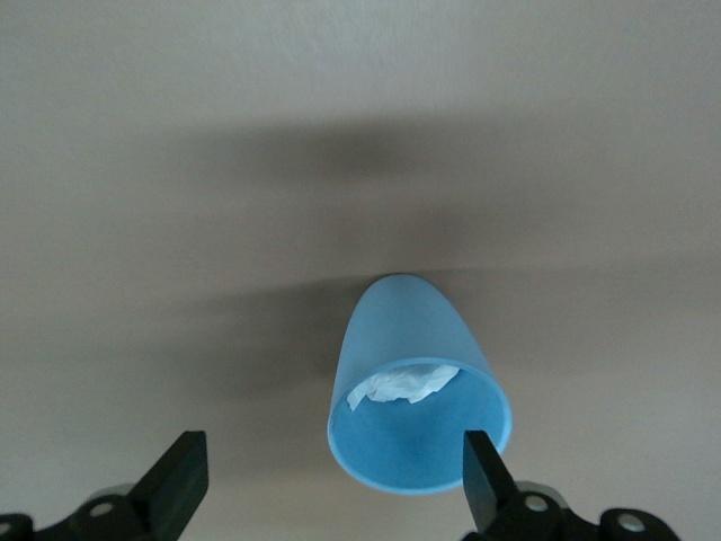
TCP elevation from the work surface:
0.120 meters
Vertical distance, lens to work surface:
0.242 meters
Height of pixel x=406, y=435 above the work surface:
0.067 meters
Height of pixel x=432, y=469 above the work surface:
0.090 meters
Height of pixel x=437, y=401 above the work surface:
0.051 meters
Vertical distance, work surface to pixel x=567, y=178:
0.000 meters
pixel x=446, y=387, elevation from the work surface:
0.046 meters
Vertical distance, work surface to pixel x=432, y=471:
0.091 meters
